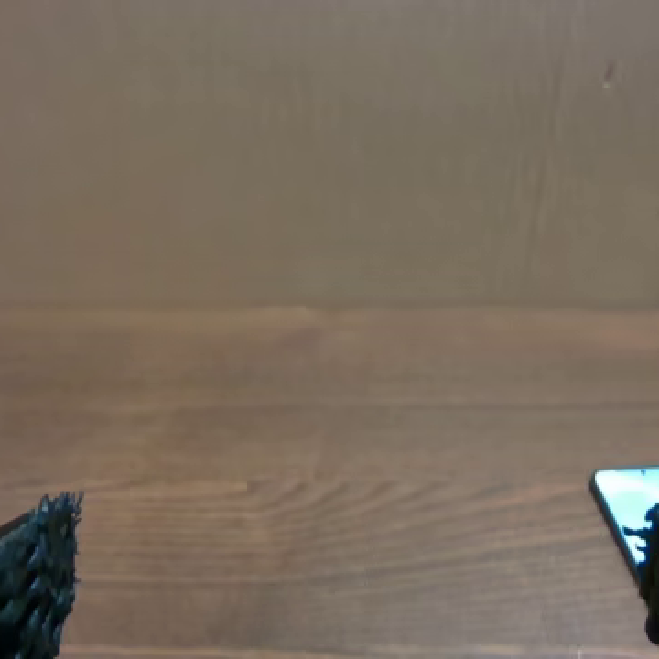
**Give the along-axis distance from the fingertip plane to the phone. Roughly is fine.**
Roughly 10 in

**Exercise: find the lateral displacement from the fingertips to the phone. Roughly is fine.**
Right: 7 in

